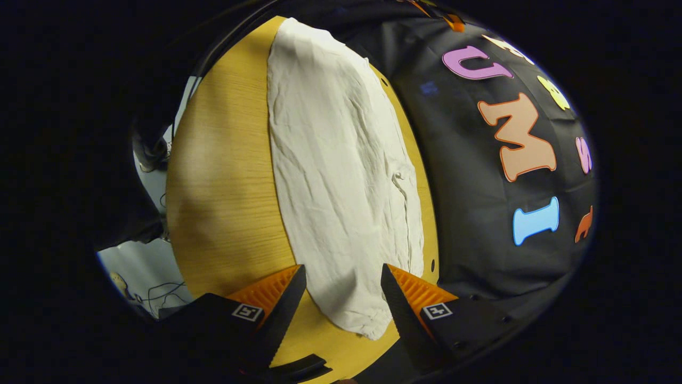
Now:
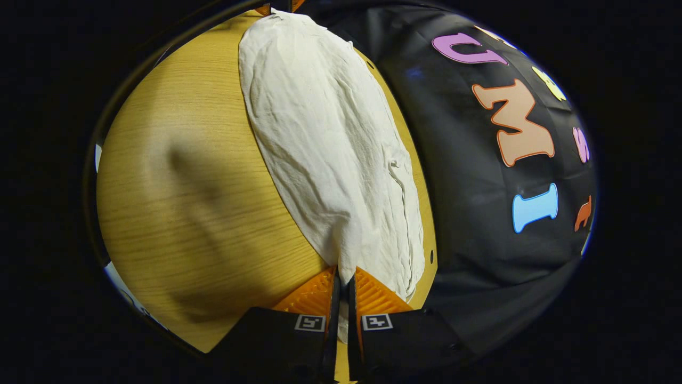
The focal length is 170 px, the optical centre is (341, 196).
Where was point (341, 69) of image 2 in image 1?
[355, 90]
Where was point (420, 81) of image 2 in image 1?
[430, 99]
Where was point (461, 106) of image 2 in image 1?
[467, 123]
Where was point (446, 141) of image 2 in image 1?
[452, 156]
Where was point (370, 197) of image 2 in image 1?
[371, 198]
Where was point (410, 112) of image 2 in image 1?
[420, 129]
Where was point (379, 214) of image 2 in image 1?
[379, 213]
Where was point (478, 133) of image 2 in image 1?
[482, 149]
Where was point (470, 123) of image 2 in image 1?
[475, 139]
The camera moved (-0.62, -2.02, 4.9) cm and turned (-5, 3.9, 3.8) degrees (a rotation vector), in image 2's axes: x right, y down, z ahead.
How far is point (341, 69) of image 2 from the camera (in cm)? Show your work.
In image 1: (355, 90)
Lens distortion: too large to triangulate
Estimated depth ≈ 19.5 cm
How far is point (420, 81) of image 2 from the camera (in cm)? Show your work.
In image 1: (430, 99)
Lens distortion: too large to triangulate
Estimated depth ≈ 48.4 cm
